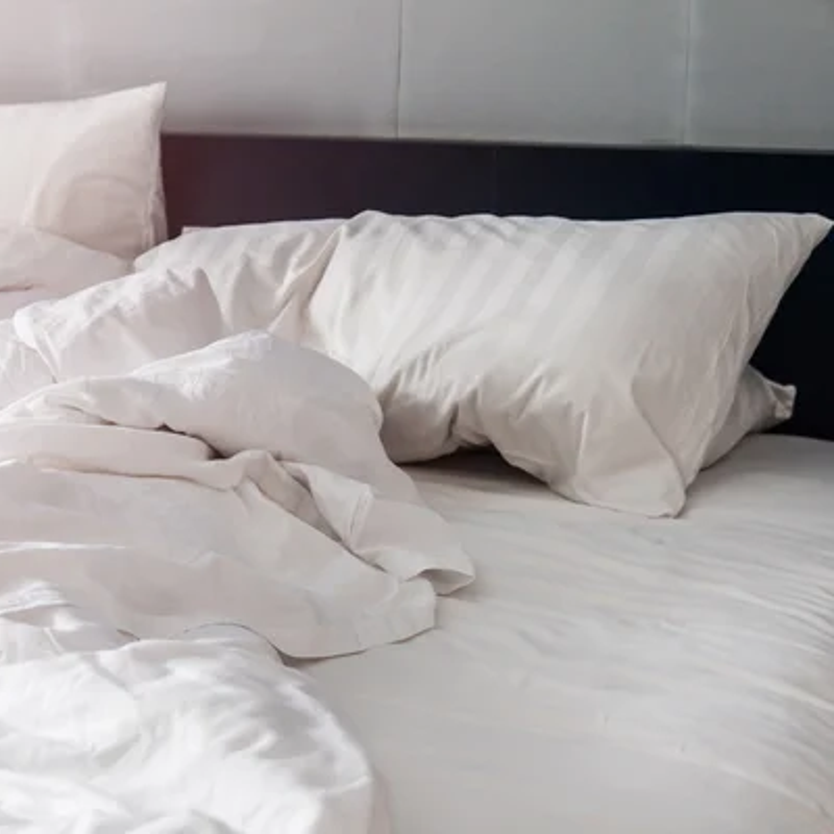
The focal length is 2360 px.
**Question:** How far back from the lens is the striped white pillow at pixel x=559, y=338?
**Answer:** 109.4 in

